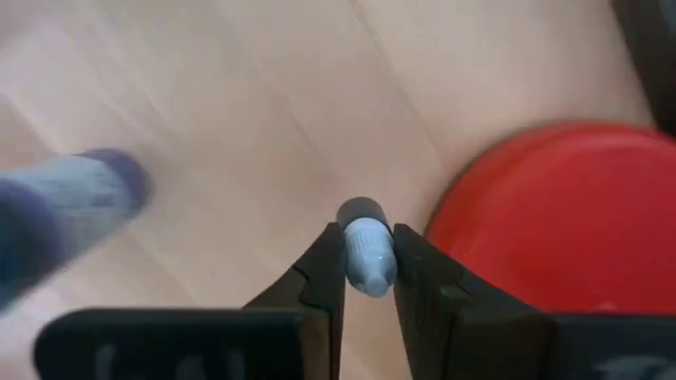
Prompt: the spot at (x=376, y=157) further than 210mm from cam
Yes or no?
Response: no

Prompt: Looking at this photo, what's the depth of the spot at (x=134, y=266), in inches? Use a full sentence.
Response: The spot at (x=134, y=266) appears at a camera distance of 6.1in.

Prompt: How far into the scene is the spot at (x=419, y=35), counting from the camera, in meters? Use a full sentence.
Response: Measured from the camera, the spot at (x=419, y=35) is 0.143m away.

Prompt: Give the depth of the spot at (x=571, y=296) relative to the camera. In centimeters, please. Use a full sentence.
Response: The range from the camera to the spot at (x=571, y=296) is 15.0cm.

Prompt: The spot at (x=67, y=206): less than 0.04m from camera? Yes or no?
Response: no

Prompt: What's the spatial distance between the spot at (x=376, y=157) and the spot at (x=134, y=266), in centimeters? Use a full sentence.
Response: The distance from the spot at (x=376, y=157) to the spot at (x=134, y=266) is 12.1cm.

